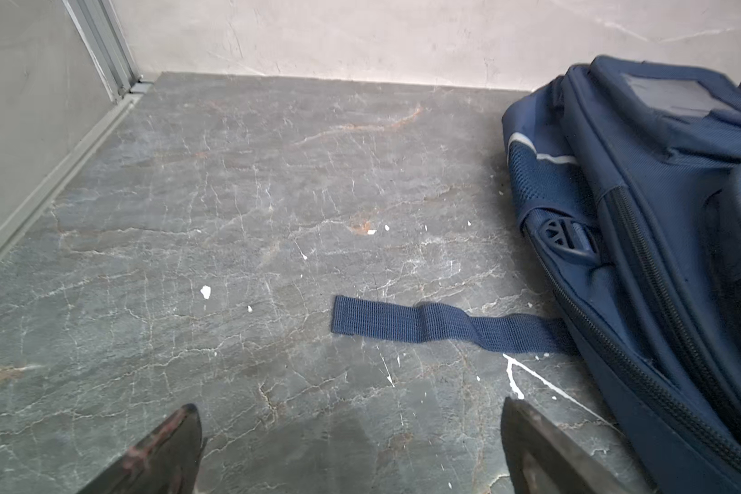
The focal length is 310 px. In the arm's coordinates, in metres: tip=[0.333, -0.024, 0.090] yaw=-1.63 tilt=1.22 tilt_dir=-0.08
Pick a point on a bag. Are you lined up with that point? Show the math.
Bag: at (675, 230)
Spot straight below the gripper: (346, 481)
Offset right in the picture ≈ 0.194 m
Offset up in the picture ≈ 0.104 m
Picture right, in the arm's axes = (cos(yaw), sin(yaw)) = (cos(-1.63), sin(-1.63)) = (-0.059, -0.998)
Picture up, in the arm's axes = (-sin(yaw), cos(yaw)) = (0.998, -0.059)
Move = offset right · picture right + offset up · picture up = 0.194 · (-0.059, -0.998) + 0.104 · (0.998, -0.059) = (0.092, -0.200) m
Goal = tip + move = (0.333, -0.024) + (0.092, -0.200) = (0.425, -0.224) m
Length of the move = √(0.092² + (-0.200)²) = 0.220 m
Lined up (within 0.02 m)? 0.220 ≥ 0.02, so no
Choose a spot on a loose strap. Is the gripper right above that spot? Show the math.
Loose strap: at (438, 325)
Spot straight below the gripper: (346, 481)
Offset right in the picture ≈ 0.061 m
Offset up in the picture ≈ 0.078 m
Picture right, in the arm's axes = (cos(yaw), sin(yaw)) = (cos(-1.63), sin(-1.63)) = (-0.059, -0.998)
Picture up, in the arm's axes = (-sin(yaw), cos(yaw)) = (0.998, -0.059)
Move = offset right · picture right + offset up · picture up = 0.061 · (-0.059, -0.998) + 0.078 · (0.998, -0.059) = (0.074, -0.065) m
Goal = tip + move = (0.333, -0.024) + (0.074, -0.065) = (0.407, -0.089) m
Length of the move = √(0.074² + (-0.065)²) = 0.098 m
Lined up (within 0.02 m)? 0.098 ≥ 0.02, so no
